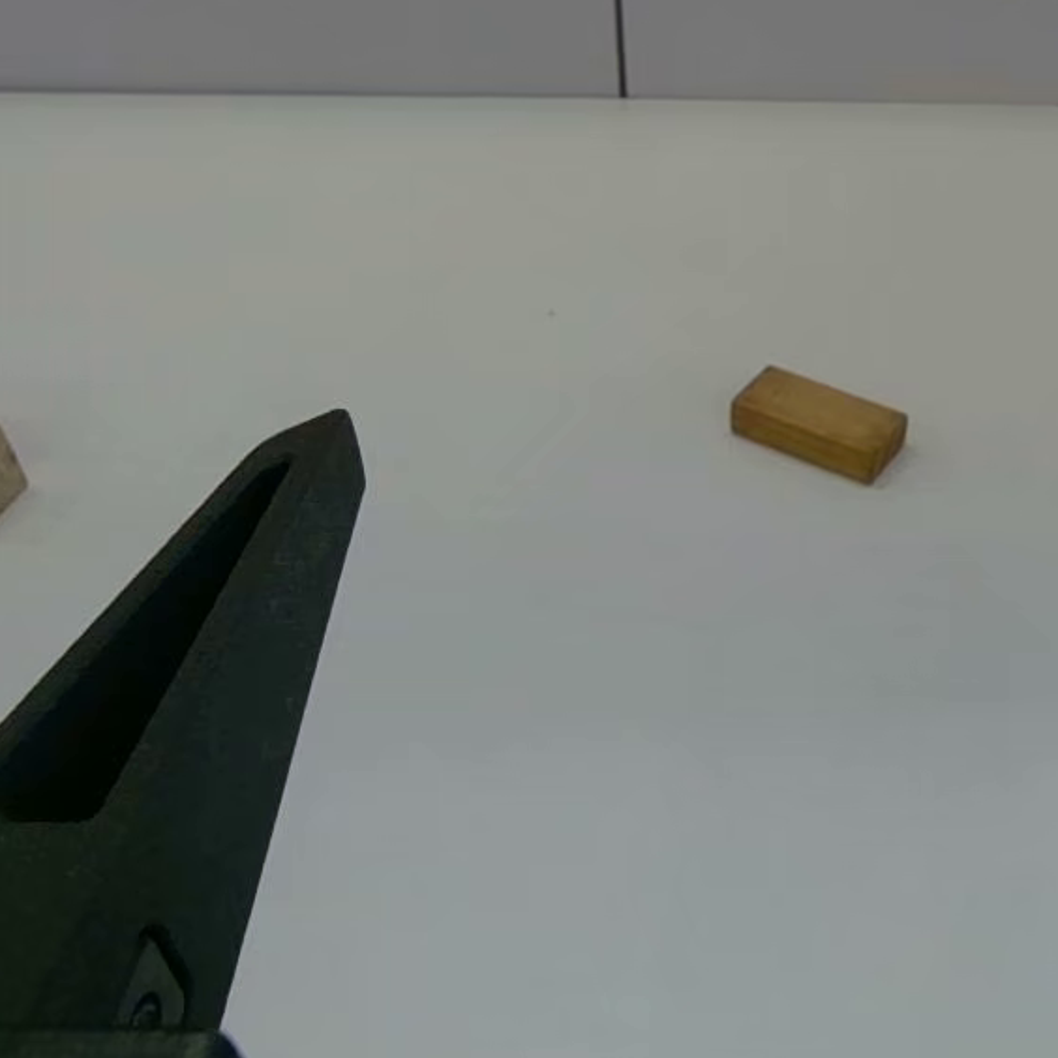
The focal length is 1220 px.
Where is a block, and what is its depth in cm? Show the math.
Pixel: (805, 419)
Opposite edges: (740, 393), (896, 453)
Size in the image = √((896 - 740)² + (453 - 393)²) = 167 px
Actual size ≈ 6.2 cm
Depth = focal length · actual size / size in the image = 1220 · 6.2 / 167 = 45.3 cm
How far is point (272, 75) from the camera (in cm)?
68.5
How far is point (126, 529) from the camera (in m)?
0.414
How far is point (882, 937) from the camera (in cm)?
29.2
